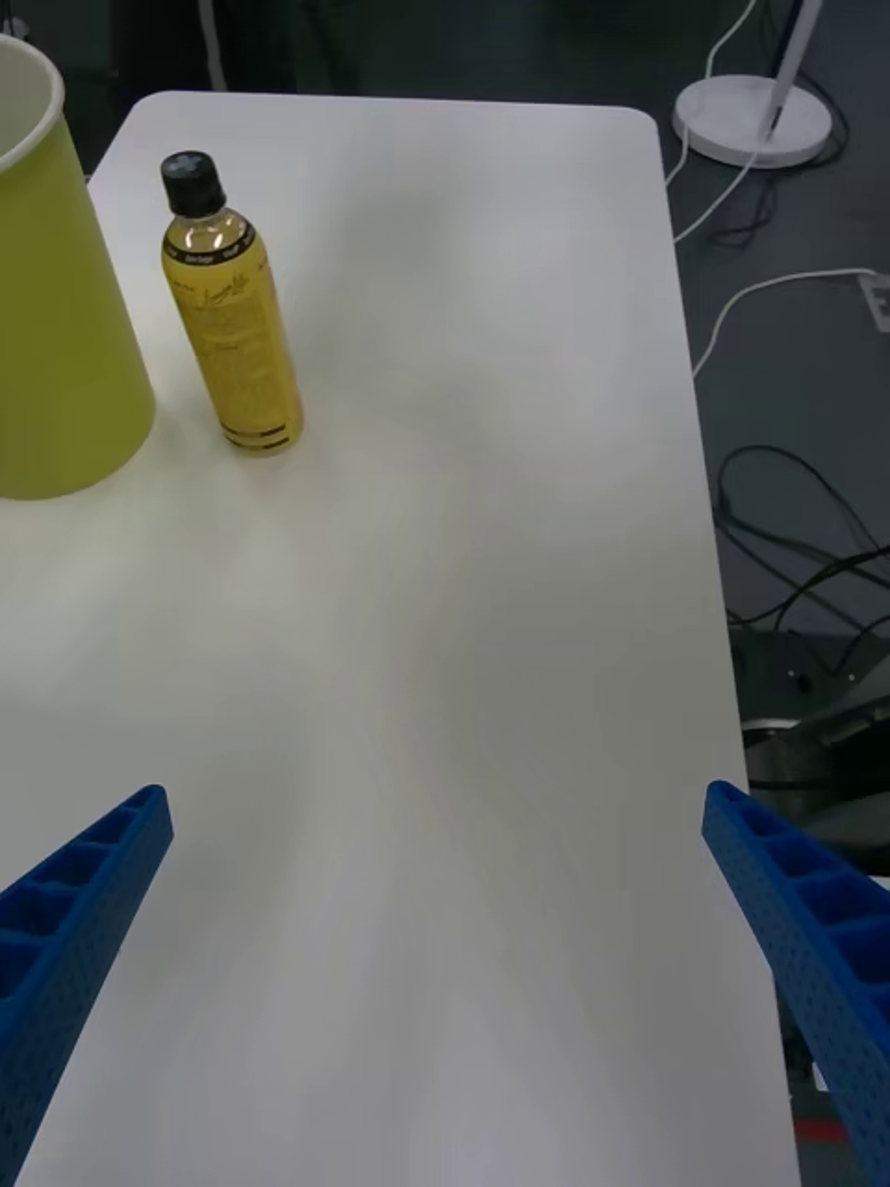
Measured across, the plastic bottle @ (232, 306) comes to 60mm.
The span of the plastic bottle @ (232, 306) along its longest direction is 199mm.
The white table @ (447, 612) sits 479mm from the camera.
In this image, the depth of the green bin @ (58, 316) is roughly 440mm.
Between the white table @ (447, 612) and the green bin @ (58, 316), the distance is 301mm.
